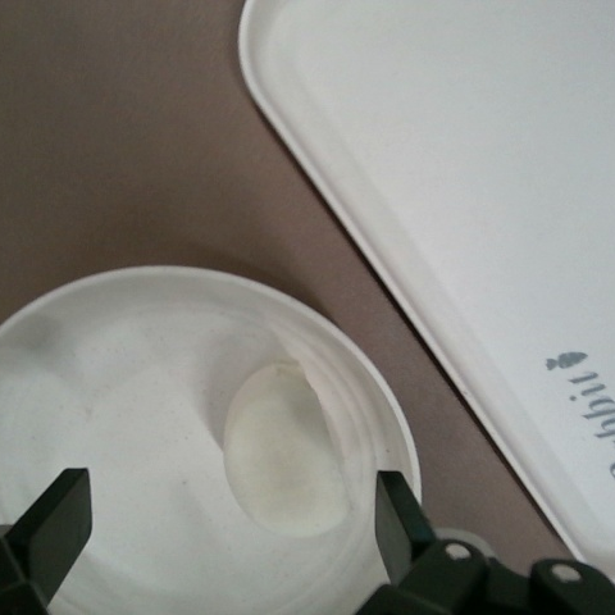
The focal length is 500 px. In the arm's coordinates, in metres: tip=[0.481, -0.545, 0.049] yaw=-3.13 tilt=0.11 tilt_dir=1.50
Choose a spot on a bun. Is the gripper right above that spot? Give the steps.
Bun: pixel (286, 449)
Going straight down, the gripper lands at: (236, 470)
Gap right in the picture ≈ 0.018 m
Gap up in the picture ≈ 0.010 m
Picture right, in the arm's axes = (cos(yaw), sin(yaw)) = (cos(-3.13), sin(-3.13)) = (-1.000, -0.012)
Picture up, in the arm's axes = (-sin(yaw), cos(yaw)) = (0.012, -1.000)
Move = gap right * picture right + gap up * picture up = 0.018 * (-1.000, -0.012) + 0.010 * (0.012, -1.000) = (-0.018, -0.010) m
Target = tip + move = (0.481, -0.545) + (-0.018, -0.010) = (0.463, -0.555) m
Length of the move = sqrt((-0.018)^2 + (-0.010)^2) = 0.021 m
Lined up (within 0.02 m)? 0.021 >= 0.02, so no
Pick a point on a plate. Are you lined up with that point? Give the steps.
Plate: pixel (4, 372)
Going straight down, the gripper lands at: (236, 470)
Gap right in the picture ≈ -0.095 m
Gap up in the picture ≈ 0.033 m
Picture right, in the arm's axes = (cos(yaw), sin(yaw)) = (cos(-3.13), sin(-3.13)) = (-1.000, -0.012)
Picture up, in the arm's axes = (-sin(yaw), cos(yaw)) = (0.012, -1.000)
Move = gap right * picture right + gap up * picture up = -0.095 * (-1.000, -0.012) + 0.033 * (0.012, -1.000) = (0.095, -0.032) m
Target = tip + move = (0.481, -0.545) + (0.095, -0.032) = (0.576, -0.577) m
Length of the move = sqrt(0.095^2 + (-0.032)^2) = 0.100 m
Lined up (within 0.02 m)? 0.100 >= 0.02, so no
